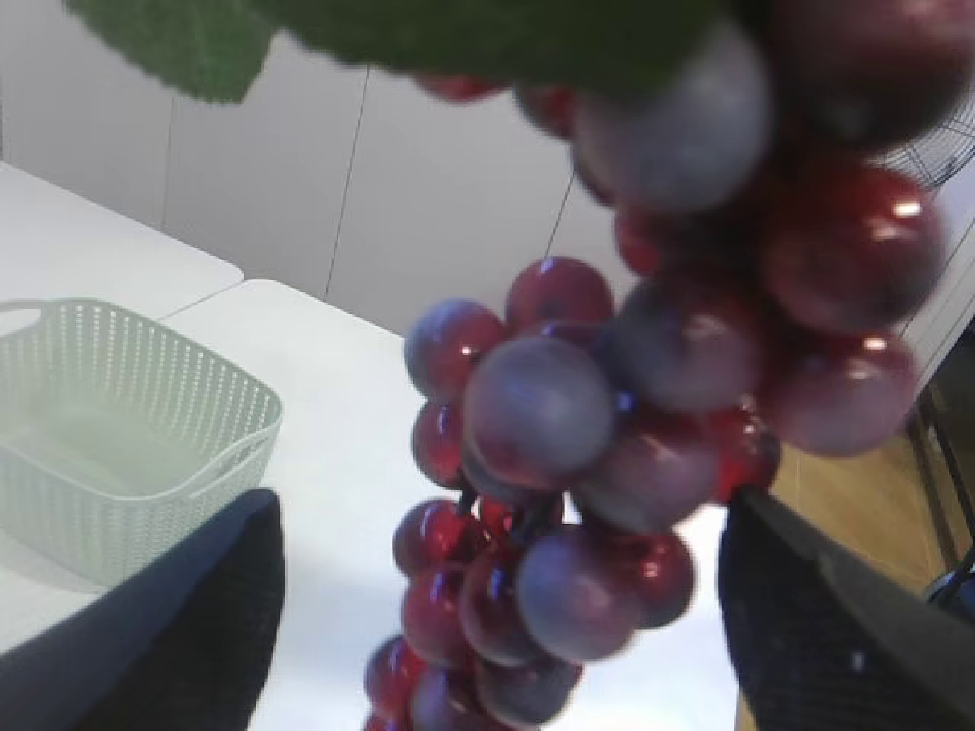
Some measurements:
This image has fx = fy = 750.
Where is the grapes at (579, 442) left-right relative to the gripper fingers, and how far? right by 0.009 meters
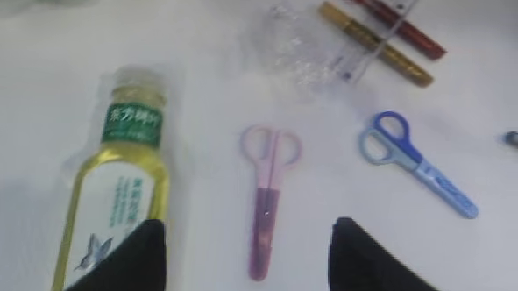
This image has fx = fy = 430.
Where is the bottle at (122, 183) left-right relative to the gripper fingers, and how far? left by 0.077 meters
